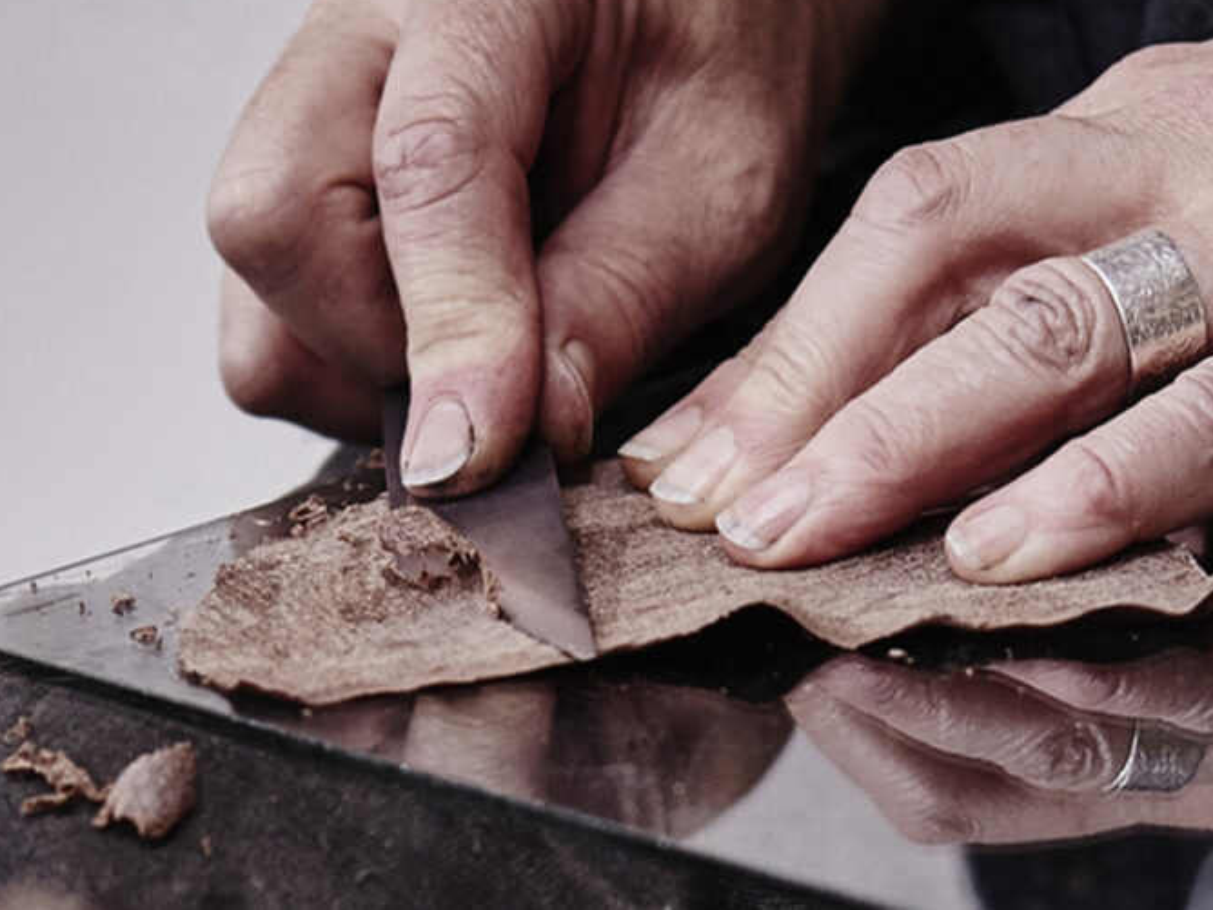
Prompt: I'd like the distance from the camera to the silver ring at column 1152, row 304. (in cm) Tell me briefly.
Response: About 39.2 centimetres.

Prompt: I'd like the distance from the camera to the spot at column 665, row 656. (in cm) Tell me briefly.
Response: About 35.6 centimetres.

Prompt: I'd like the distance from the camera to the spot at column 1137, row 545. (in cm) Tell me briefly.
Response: About 37.8 centimetres.

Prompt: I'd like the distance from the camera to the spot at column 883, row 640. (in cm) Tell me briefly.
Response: About 35.6 centimetres.

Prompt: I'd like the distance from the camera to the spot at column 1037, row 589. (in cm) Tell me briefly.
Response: About 36.5 centimetres.

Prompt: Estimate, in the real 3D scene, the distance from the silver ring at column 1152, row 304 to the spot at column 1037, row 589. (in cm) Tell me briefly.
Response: Roughly 4.9 centimetres.

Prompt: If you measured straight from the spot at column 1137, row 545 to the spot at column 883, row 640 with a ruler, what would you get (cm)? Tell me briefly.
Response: Roughly 4.2 centimetres in a straight line.

